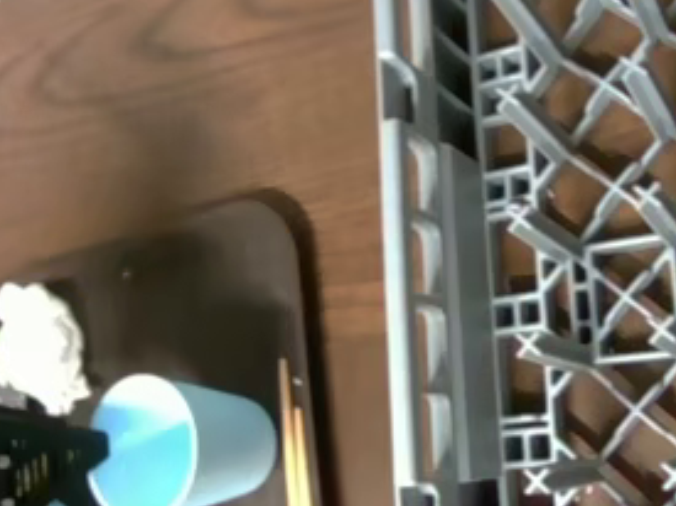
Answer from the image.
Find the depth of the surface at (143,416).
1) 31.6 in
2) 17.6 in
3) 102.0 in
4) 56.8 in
2
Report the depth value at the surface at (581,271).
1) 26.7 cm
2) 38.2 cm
2
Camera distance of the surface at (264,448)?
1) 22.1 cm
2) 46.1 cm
2
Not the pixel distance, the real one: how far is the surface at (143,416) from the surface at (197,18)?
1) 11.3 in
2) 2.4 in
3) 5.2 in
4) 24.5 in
1
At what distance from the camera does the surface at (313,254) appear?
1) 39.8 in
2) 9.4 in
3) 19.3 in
3
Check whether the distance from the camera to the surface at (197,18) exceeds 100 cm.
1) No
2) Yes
1
